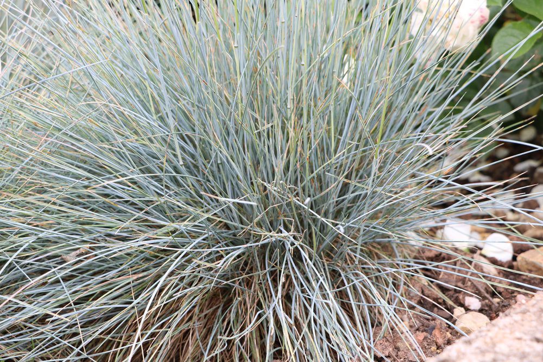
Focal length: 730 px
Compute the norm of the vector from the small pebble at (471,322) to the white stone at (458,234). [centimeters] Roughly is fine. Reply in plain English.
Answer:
About 15 cm, straight-line.
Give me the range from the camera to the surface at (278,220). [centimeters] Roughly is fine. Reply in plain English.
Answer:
Its depth is about 66 cm.
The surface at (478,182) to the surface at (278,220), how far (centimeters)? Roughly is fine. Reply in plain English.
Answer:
About 35 cm, straight-line.
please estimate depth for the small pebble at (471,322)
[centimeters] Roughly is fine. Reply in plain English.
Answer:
Its depth is about 67 cm.
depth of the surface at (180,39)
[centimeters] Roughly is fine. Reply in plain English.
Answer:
Around 67 cm.
